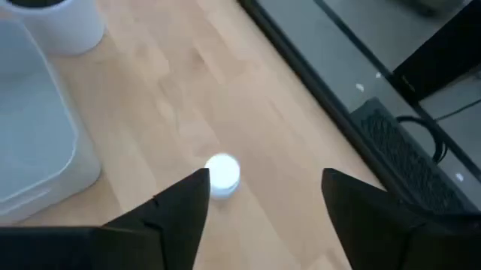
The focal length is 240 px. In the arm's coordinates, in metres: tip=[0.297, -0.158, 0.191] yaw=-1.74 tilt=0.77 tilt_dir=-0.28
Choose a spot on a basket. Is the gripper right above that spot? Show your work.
Basket: at (37, 142)
Going straight down, the gripper lands at: (233, 215)
Offset right in the image ≈ -0.239 m
Offset up in the image ≈ 0.081 m
Image right, in the arm's axes = (cos(yaw), sin(yaw)) = (cos(-1.74), sin(-1.74)) = (-0.168, -0.986)
Image up, in the arm's axes = (-sin(yaw), cos(yaw)) = (0.986, -0.168)
Move = offset right · image right + offset up · image up = -0.239 · (-0.168, -0.986) + 0.081 · (0.986, -0.168) = (0.120, 0.222) m
Target = tip + move = (0.297, -0.158) + (0.120, 0.222) = (0.417, 0.064) m
Distance to move = √(0.120² + 0.222²) = 0.252 m
Lined up (within 0.02 m)? 0.252 ≥ 0.02, so no
